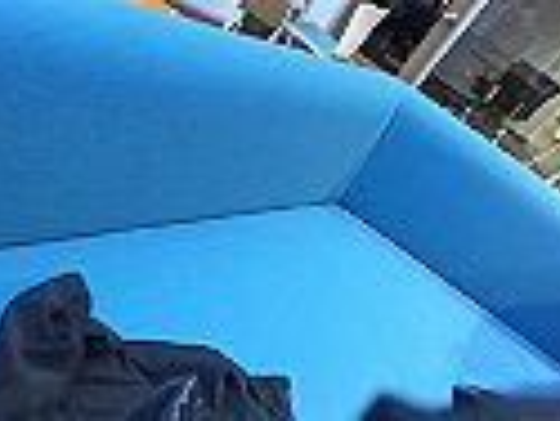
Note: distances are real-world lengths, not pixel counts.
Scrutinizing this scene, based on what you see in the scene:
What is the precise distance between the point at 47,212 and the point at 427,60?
379.2cm

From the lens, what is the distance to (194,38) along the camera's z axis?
566 millimetres

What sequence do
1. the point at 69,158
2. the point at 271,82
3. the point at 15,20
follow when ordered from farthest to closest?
the point at 271,82 > the point at 69,158 > the point at 15,20

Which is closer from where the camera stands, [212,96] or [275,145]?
[212,96]

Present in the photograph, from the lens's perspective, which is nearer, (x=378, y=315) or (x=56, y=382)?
(x=56, y=382)

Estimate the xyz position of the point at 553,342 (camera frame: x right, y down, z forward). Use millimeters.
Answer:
(697, 340, 1077)

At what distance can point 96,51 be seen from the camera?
0.466 metres

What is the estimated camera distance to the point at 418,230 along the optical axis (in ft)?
3.619

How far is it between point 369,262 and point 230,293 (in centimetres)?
42.7

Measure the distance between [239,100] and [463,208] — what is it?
676 millimetres

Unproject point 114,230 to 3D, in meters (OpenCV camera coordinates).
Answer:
(-0.289, 0.035, 0.678)

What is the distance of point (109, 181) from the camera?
0.602 metres

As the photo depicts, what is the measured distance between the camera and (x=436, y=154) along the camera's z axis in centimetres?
103.4

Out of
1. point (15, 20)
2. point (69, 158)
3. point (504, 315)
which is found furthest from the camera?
point (504, 315)

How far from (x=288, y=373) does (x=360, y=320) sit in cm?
24.1

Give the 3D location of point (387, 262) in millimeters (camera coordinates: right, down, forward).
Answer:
(272, 132, 1050)

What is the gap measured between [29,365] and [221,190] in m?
0.458

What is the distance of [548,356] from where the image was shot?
1.093m

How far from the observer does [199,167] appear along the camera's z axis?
70.9cm

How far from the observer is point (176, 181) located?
69.5cm

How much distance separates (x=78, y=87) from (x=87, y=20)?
7.7 centimetres

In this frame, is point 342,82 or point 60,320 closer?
point 60,320

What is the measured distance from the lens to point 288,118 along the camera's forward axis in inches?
30.50
